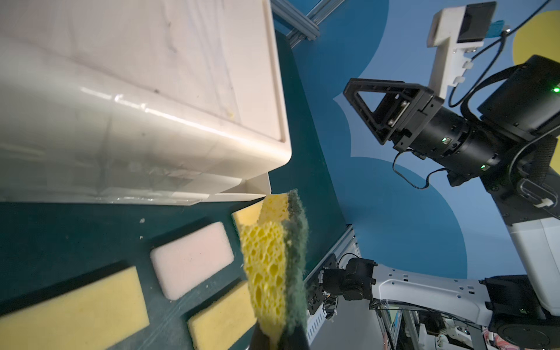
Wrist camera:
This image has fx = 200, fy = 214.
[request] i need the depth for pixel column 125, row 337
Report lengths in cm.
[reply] ~22.3cm.
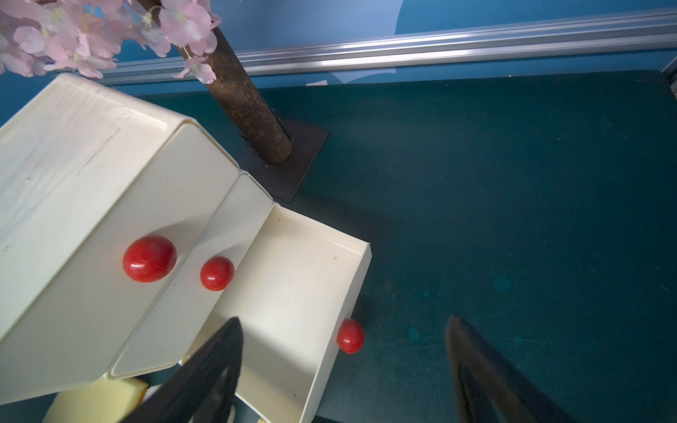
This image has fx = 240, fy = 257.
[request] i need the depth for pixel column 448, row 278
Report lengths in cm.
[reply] ~30.0cm.
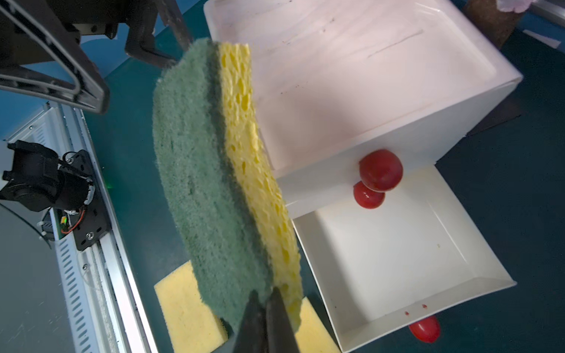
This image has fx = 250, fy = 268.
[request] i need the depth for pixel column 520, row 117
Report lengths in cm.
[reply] ~39.3cm.
